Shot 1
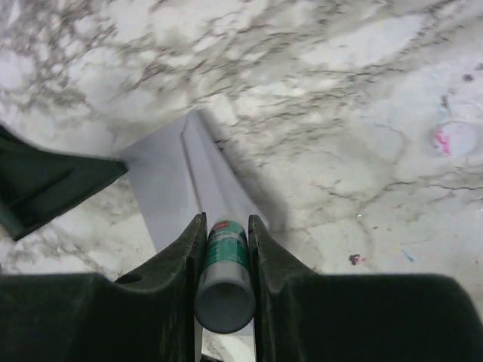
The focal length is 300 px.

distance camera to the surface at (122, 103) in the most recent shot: 0.312 m
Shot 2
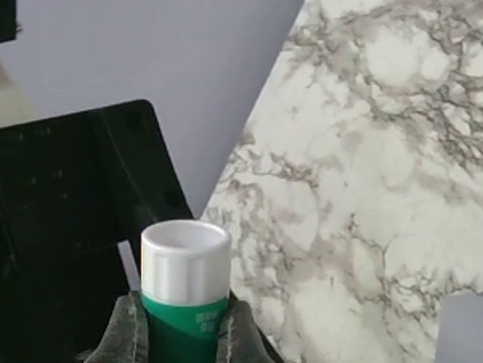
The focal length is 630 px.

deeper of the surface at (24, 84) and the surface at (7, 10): The surface at (24, 84)
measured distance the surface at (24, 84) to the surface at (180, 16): 0.186 m
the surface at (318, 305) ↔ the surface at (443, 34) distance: 0.233 m
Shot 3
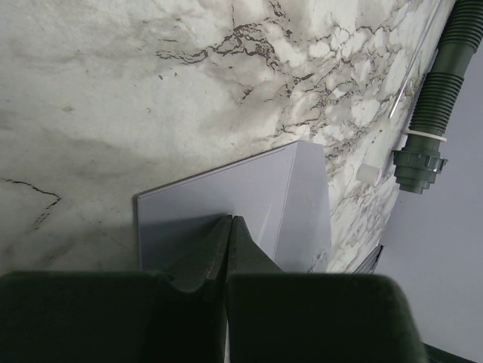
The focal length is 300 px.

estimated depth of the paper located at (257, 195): 0.166 m
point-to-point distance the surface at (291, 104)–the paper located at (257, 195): 0.053 m
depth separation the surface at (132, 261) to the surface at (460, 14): 0.273 m
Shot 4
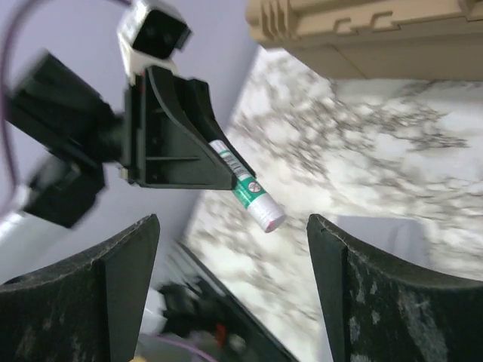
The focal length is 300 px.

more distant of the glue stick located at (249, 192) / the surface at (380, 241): The surface at (380, 241)
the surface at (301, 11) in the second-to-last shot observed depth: 0.137 m
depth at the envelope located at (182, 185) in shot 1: 0.292 m
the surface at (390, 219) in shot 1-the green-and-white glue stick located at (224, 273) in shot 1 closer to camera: The green-and-white glue stick located at (224, 273) in shot 1
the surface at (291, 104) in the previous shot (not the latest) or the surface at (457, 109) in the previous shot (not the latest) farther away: The surface at (457, 109) in the previous shot (not the latest)
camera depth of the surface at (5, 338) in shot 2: 0.198 m
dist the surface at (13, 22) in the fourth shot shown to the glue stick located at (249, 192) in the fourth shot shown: 0.646 m
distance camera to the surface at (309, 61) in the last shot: 0.513 m
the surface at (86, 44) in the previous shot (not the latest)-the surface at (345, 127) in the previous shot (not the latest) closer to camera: The surface at (86, 44) in the previous shot (not the latest)
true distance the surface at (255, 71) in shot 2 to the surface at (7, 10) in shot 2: 0.563 m
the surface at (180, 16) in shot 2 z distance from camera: 0.715 m
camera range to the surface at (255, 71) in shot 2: 0.765 m
